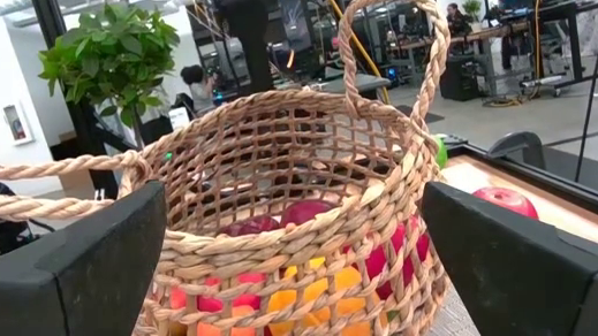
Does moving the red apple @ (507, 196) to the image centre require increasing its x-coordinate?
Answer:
no
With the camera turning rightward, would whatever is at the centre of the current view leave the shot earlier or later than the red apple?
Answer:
earlier
